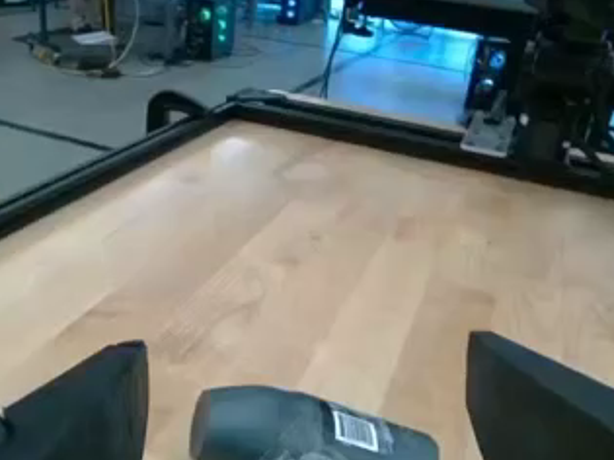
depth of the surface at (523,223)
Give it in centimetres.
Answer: approx. 61.0 centimetres
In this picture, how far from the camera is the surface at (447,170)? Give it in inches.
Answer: approx. 28.4 inches
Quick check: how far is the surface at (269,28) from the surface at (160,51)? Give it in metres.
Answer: approx. 1.325 metres
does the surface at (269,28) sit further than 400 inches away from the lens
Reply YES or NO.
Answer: NO
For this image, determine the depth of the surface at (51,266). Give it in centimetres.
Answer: approx. 42.8 centimetres
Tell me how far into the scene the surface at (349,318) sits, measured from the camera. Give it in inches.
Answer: approx. 16.6 inches
